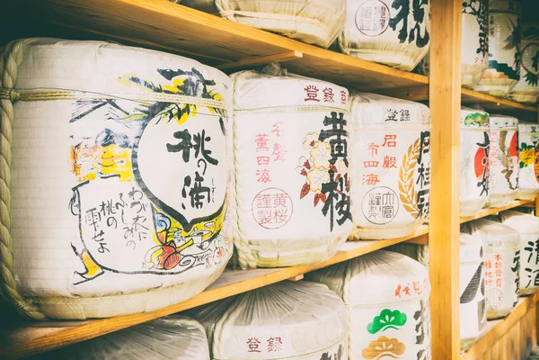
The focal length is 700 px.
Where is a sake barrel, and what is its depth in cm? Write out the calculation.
Pixel: (289, 170)
Edge pixels: (289, 76), (291, 264)
Size in the image = sqrt((291 - 289)^2 + (264 - 76)^2) = 188 px
True size ≈ 54.0 cm
Depth = focal length * true size / size in the image = 700 * 54.0 / 188 = 201.1 cm
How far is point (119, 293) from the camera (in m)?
1.614
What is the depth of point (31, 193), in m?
1.569
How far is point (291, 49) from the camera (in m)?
2.063
